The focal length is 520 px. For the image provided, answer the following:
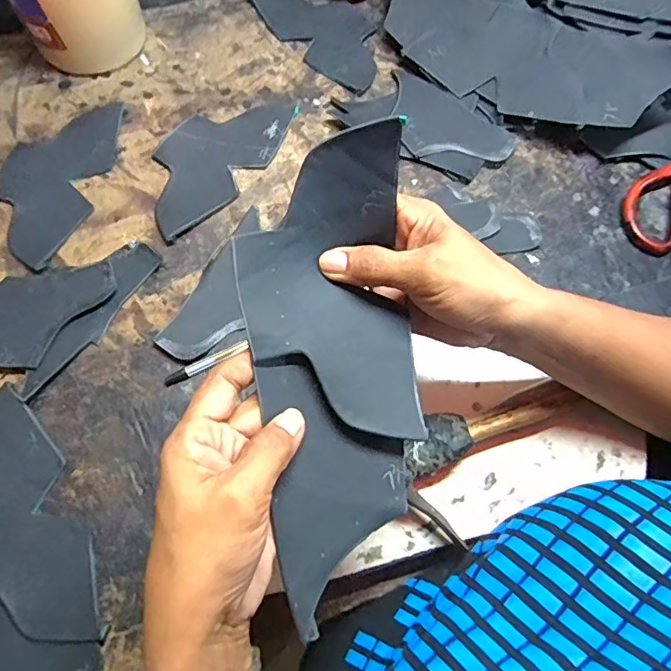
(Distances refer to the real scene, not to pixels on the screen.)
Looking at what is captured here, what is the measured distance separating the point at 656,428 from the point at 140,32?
1.933ft

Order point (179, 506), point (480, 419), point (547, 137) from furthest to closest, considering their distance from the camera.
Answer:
1. point (547, 137)
2. point (480, 419)
3. point (179, 506)

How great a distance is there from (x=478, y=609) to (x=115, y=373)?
301 mm

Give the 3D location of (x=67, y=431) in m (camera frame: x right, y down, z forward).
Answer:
(-0.197, 0.070, 0.380)

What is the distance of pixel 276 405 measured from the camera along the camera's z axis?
0.270 meters

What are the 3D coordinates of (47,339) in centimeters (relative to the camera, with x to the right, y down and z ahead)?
(-22.3, 0.3, 40.3)

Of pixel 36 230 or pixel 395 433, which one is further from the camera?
pixel 36 230

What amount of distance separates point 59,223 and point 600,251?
0.476 metres

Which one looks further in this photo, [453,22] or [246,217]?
[453,22]

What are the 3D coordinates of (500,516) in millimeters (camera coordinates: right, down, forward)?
(110, 120, 346)

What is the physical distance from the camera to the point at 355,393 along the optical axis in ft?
0.909

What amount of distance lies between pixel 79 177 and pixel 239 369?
1.050 feet

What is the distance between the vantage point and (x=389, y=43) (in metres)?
0.546

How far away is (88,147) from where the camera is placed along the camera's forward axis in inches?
19.07

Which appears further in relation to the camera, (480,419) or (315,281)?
(480,419)

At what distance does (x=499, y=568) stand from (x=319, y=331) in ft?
0.484

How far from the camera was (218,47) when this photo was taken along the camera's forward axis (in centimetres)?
54.8

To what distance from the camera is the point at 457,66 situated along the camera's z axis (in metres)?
0.510

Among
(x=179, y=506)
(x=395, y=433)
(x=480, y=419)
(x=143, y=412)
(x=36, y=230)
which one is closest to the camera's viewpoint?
(x=179, y=506)

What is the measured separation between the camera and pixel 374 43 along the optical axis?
1.825ft

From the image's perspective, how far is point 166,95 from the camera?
517 millimetres

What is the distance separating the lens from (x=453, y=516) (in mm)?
342

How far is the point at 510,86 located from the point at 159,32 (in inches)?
14.57
